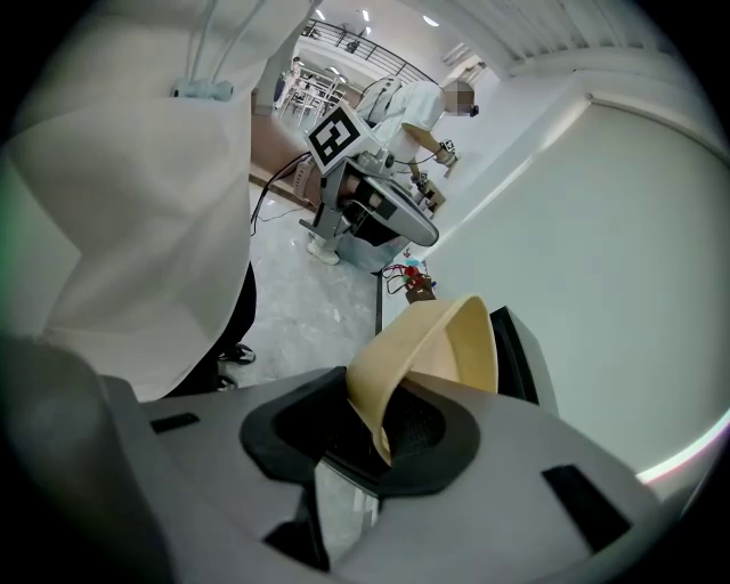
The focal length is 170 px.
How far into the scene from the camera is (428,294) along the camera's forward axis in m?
1.11

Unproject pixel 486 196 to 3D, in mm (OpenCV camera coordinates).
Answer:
(947, -705, 1076)

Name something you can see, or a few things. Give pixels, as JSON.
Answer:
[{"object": "beige bin", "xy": [439, 342]}]

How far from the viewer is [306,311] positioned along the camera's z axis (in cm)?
120.2

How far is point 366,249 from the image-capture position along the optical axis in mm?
1580

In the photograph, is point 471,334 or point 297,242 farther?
point 297,242

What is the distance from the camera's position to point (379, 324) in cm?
144.0

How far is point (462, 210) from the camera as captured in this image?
3.917ft

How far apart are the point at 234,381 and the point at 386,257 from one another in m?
1.52

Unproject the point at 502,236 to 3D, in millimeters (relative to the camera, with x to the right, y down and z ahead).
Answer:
(890, -329, 909)

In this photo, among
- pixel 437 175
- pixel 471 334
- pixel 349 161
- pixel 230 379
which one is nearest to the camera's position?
pixel 471 334

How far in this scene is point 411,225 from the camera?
18.0 centimetres

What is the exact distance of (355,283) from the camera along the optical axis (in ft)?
5.32

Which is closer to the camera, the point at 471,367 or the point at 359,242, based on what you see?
the point at 471,367

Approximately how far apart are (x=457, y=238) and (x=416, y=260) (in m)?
0.41

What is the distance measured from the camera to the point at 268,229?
1.38 meters

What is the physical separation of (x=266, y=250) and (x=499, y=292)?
1648 mm

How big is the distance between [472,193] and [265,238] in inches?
67.02
